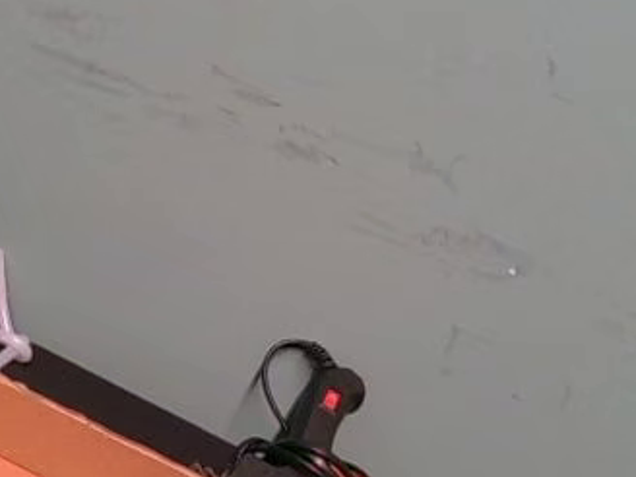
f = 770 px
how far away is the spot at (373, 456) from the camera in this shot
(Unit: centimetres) 42.4 centimetres.
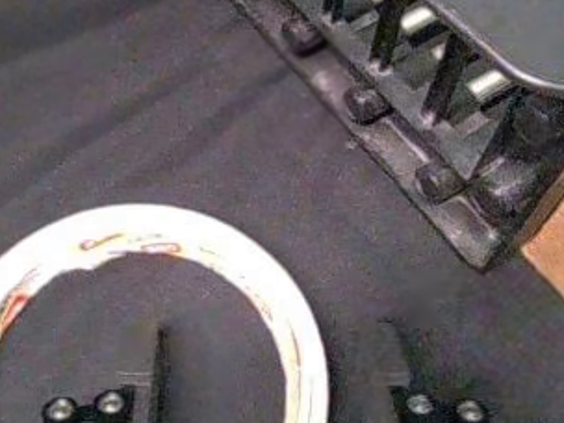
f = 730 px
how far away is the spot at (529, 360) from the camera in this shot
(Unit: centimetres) 19.2 centimetres.
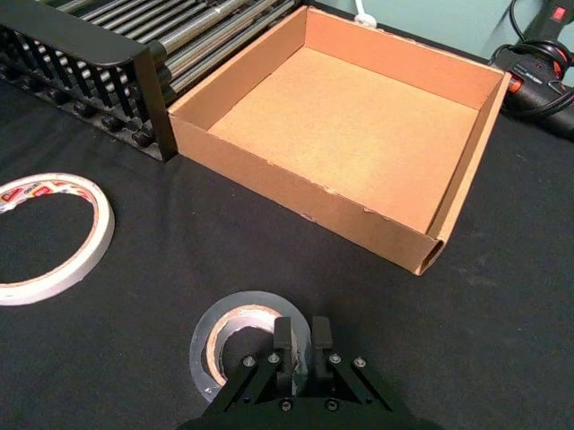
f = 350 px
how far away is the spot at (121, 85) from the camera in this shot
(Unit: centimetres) 23.7 centimetres.
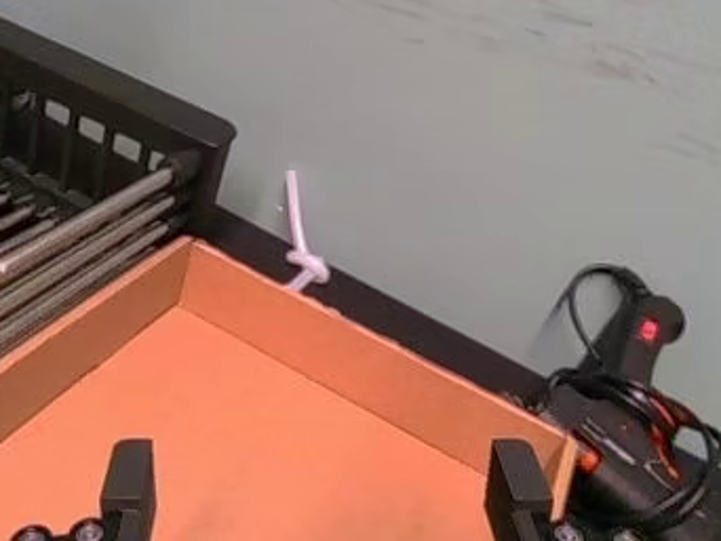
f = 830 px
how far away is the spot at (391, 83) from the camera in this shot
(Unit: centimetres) 44.5 centimetres.
